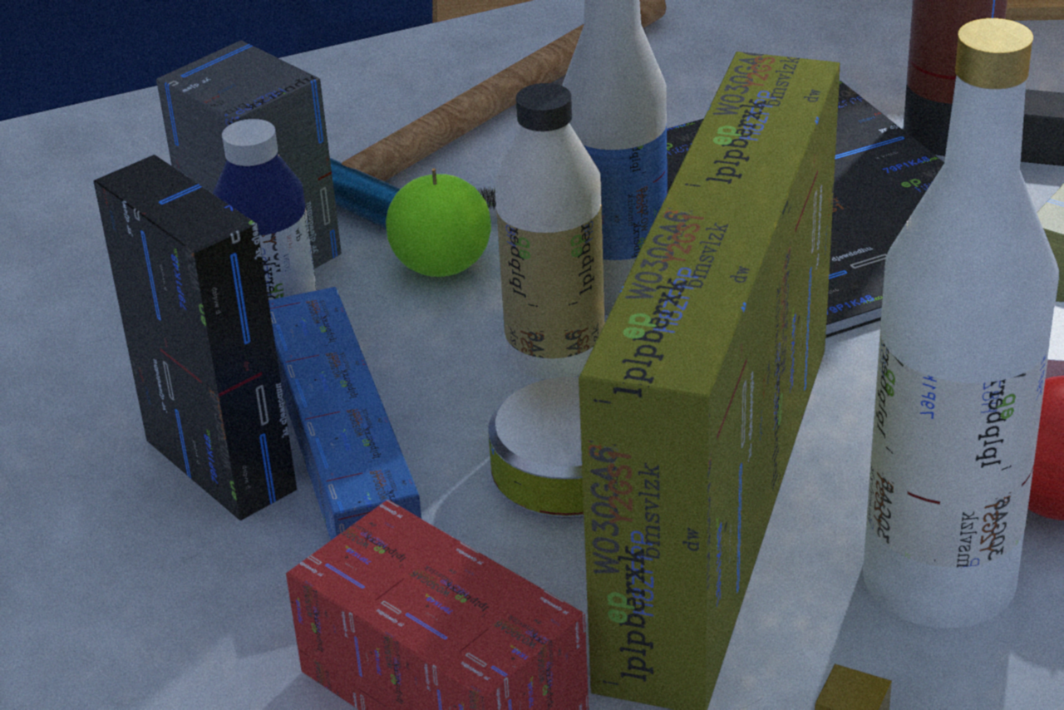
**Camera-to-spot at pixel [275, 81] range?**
46.4 inches.

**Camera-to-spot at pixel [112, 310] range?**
47.9 inches.

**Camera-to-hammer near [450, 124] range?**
52.9 inches.

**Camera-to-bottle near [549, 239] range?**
42.7 inches.

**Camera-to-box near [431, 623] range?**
35.0 inches.

